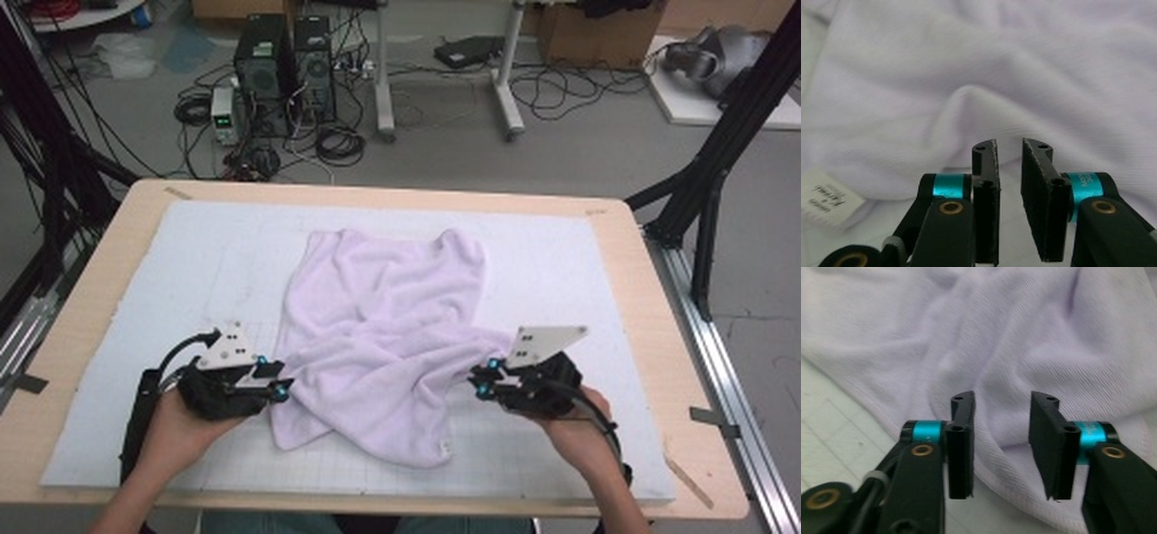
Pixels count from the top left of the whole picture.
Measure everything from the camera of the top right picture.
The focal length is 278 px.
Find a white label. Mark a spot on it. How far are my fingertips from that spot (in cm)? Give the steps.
Where the fingertips would meet: pixel (1002, 169), depth ≈ 11.2 cm
White label: pixel (825, 194), depth ≈ 16.0 cm
Ahead = object depth - fingertip depth = 16.0 - 11.2 = 4.8 cm
Right of the fingertips ≈ -9.9 cm
Down from the fingertips ≈ 1.8 cm
Total distance = sqrt(ahead^2 + right^2 + down^2) = sqrt(4.8^2 + (-9.9)^2 + 1.8^2) = 11.1 cm
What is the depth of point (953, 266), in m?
0.05
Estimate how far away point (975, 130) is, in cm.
18.8
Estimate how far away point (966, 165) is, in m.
0.18
